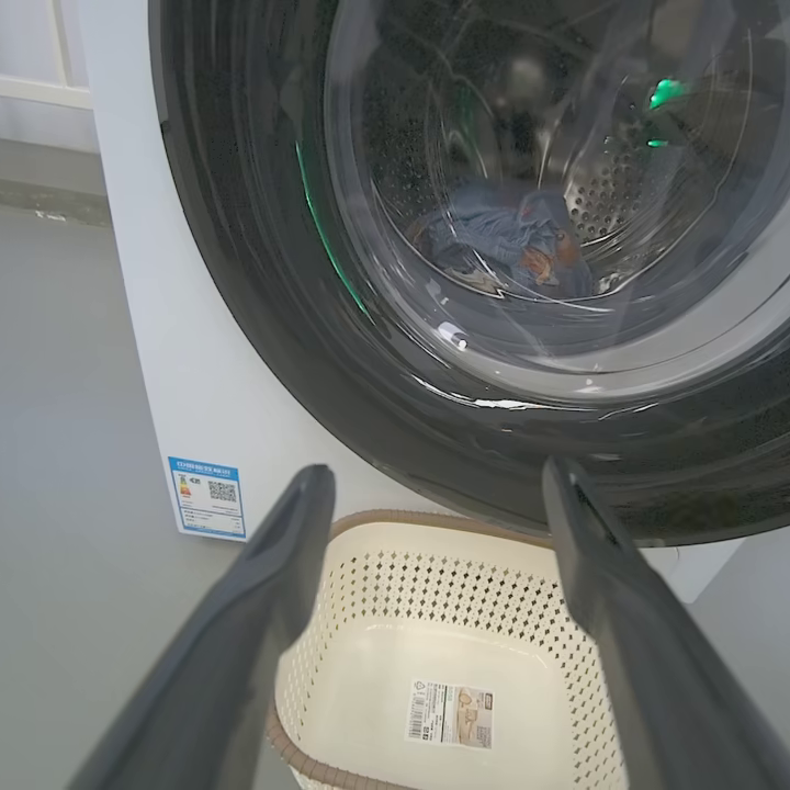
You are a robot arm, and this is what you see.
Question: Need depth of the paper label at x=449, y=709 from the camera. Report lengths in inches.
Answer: 18.0 in

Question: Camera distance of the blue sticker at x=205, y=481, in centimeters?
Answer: 48.3 cm

